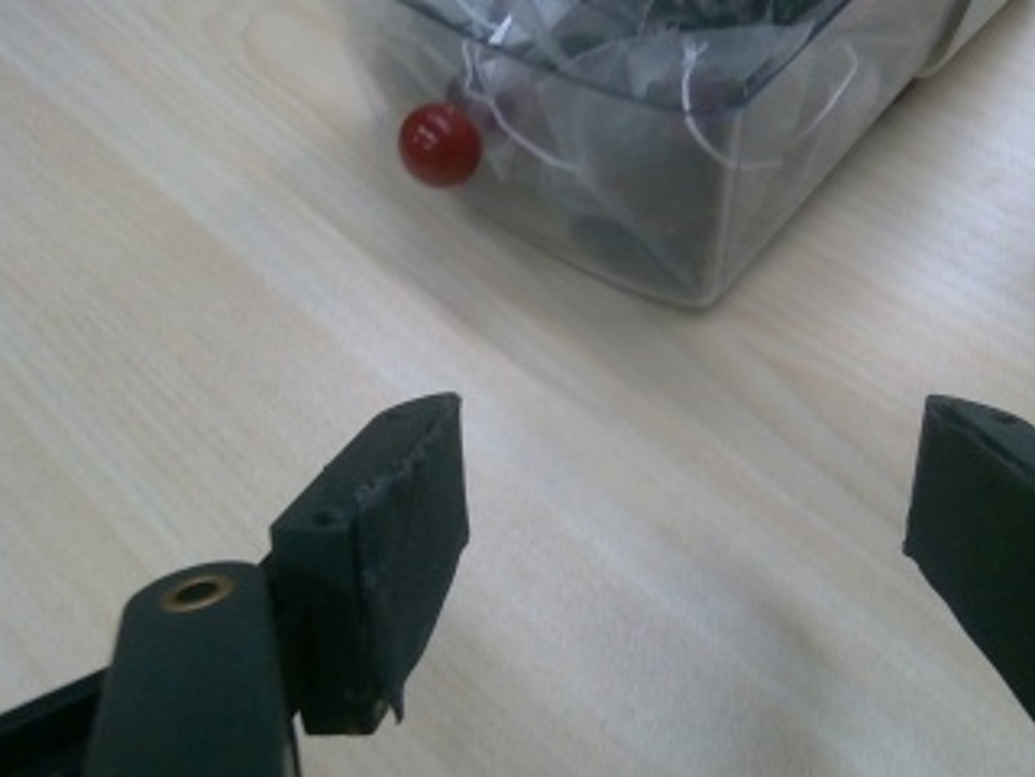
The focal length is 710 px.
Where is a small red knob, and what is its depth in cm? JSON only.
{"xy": [441, 137], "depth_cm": 14.5}
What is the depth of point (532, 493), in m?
0.141
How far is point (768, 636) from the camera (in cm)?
12.9
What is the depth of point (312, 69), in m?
0.215
